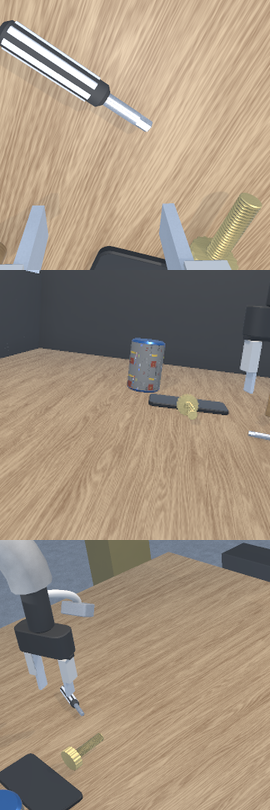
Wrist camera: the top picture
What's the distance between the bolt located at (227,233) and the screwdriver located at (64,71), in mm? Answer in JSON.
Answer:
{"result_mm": 165}
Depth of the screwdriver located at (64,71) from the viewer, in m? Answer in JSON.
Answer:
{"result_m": 0.151}
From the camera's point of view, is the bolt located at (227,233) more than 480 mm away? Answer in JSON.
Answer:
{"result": false}
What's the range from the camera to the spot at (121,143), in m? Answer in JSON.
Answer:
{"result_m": 0.194}
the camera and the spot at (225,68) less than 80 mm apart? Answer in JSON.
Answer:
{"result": false}
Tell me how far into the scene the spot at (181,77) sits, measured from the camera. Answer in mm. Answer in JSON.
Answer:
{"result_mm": 176}
